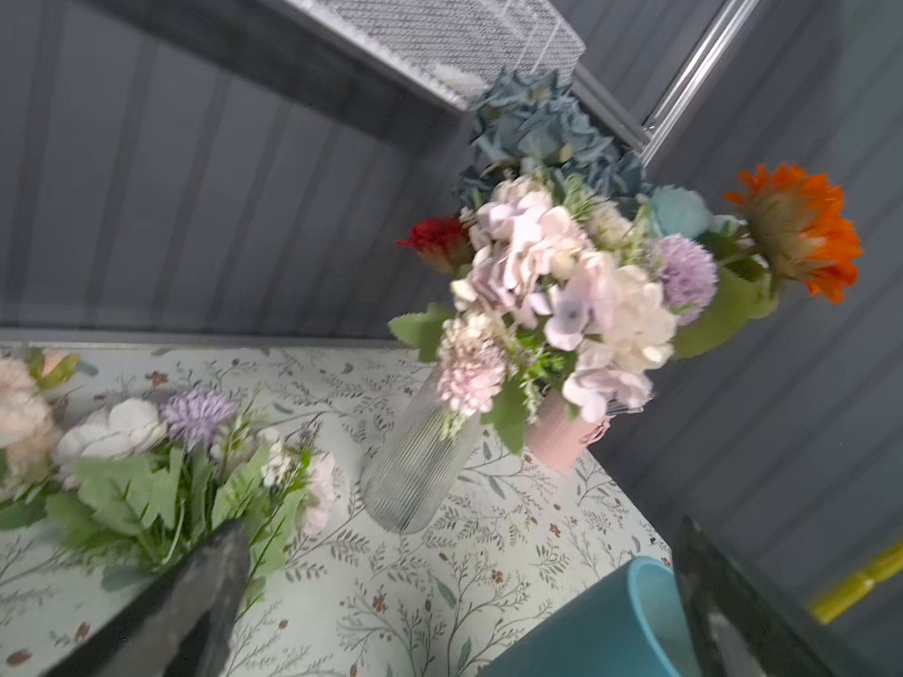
What's the left-right separation from the fingertips to the bouquet near (561, 298), in cm? Tell me briefly.
Answer:
From here, 5.9 cm to the right.
How far is it, along the gripper's heading, from the fingertips to the bouquet near (561, 298), in cm? Tell me briefly.
Answer:
Close to 15.4 cm.
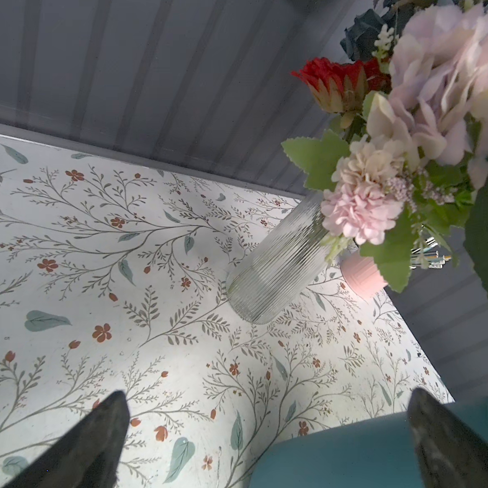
What's the left-right separation from the fingertips to the red bloom, in cm? Tell me briefly.
Answer:
From here, 5.5 cm to the right.
How far is it, along the gripper's heading, from the fingertips to the red bloom, in cm? Tell me briefly.
Answer:
Close to 18.1 cm.
